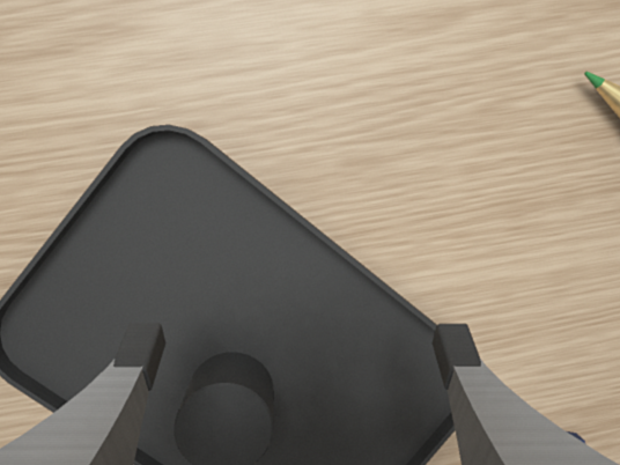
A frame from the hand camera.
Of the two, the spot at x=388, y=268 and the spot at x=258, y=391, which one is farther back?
The spot at x=388, y=268.
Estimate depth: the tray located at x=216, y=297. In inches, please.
8.1 inches.
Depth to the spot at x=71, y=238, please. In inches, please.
7.8 inches.
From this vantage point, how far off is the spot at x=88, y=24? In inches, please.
7.5 inches.
